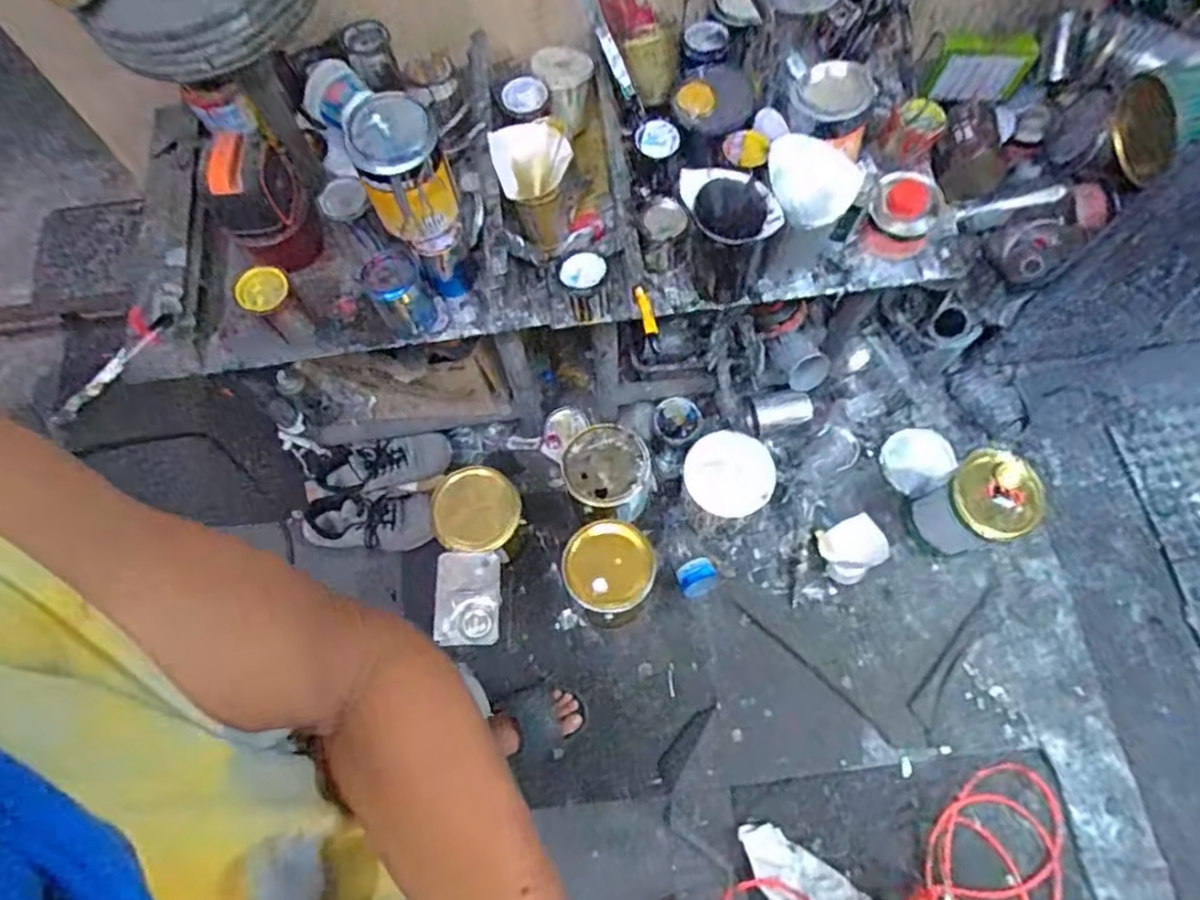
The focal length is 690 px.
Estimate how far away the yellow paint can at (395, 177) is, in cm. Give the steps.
Edge pixels: (370, 96), (438, 238)
Real size ≈ 20.0 cm
Apparent size = √((438 - 370)² + (238 - 96)²) = 157 px
Depth = focal length · real size / apparent size = 690 · 20.0 / 157 = 87.9 cm
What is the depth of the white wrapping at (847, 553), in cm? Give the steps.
Edge pixels: (825, 571), (889, 545)
Real size ≈ 13.5 cm
Apparent size = √((889 - 825)² + (571 - 545)²) = 69 px
Depth = focal length · real size / apparent size = 690 · 13.5 / 69 = 135.0 cm
